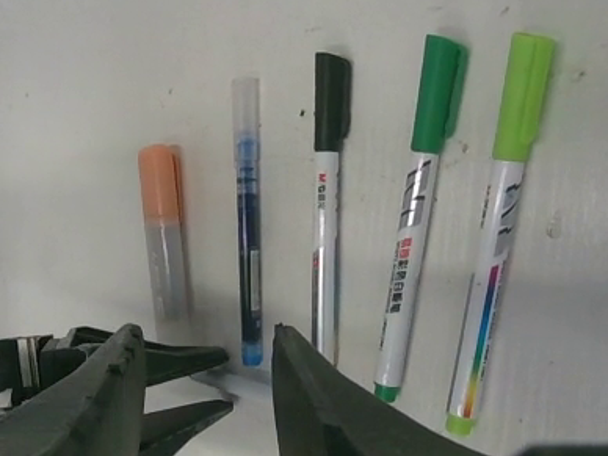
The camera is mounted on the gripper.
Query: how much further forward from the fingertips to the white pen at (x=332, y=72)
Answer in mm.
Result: 141 mm.
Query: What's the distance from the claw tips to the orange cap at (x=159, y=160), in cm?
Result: 20.3 cm.
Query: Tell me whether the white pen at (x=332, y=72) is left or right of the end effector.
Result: Right.
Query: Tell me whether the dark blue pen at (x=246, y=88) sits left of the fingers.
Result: Nope.
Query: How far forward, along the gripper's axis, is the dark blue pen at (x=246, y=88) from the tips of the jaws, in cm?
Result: 17.3 cm.
